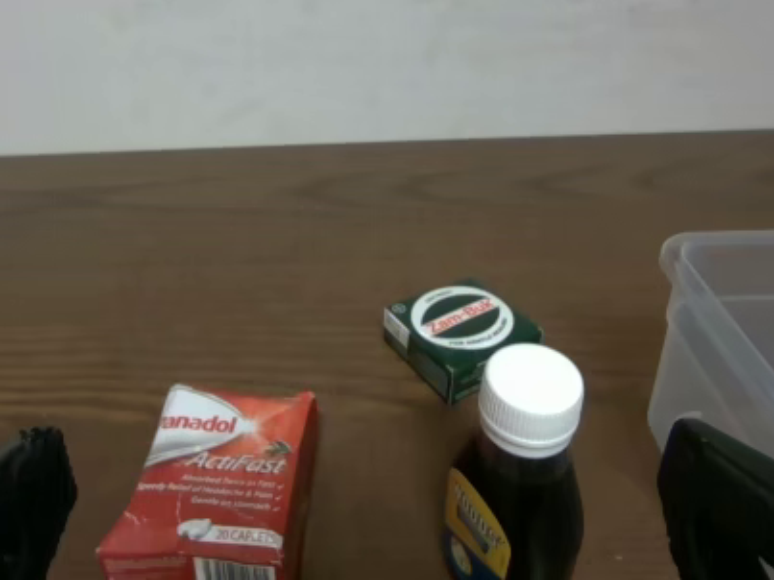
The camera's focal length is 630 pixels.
Q: During a right-to-left gripper sweep in the camera's view, is the bottle near (513, 515) reached after or before the gripper's present spot?
A: before
Q: Moving the white cap near (531, 396) away from the photo's centre by pushing: which side is the pusher on, left or right?
A: left
